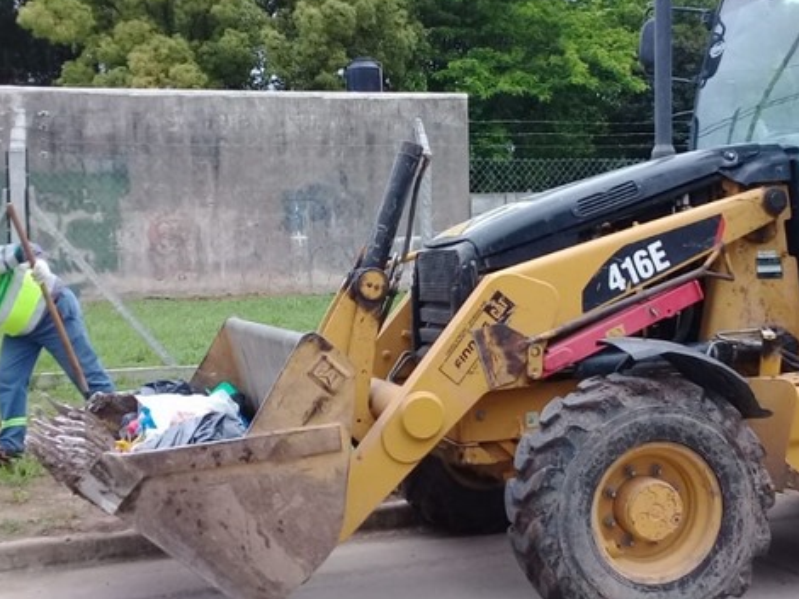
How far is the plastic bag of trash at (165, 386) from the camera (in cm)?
616.8
